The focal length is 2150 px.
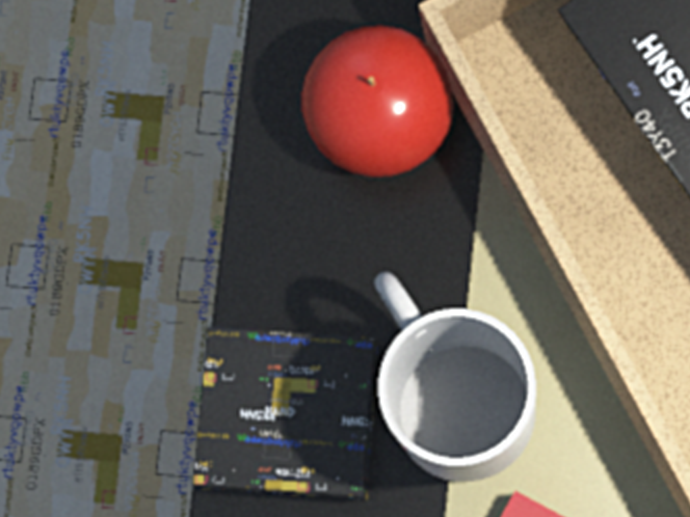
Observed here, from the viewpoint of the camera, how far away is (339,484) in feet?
3.587

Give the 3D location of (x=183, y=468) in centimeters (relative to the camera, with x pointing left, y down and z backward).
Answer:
(15.0, 19.6, -204.0)

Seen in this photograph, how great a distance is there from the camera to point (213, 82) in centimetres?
210.2

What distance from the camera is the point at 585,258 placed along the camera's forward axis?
1125 millimetres

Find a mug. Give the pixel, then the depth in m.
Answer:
(456, 389), 1.118 m

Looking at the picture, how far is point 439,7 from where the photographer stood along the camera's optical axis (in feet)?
3.546

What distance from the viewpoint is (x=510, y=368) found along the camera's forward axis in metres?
1.118

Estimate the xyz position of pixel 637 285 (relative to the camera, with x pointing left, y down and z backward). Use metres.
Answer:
(-0.153, 0.014, -1.120)

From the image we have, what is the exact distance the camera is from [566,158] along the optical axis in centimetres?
113.5

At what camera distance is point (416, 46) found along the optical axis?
1096 mm

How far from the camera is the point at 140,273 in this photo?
207.6 cm
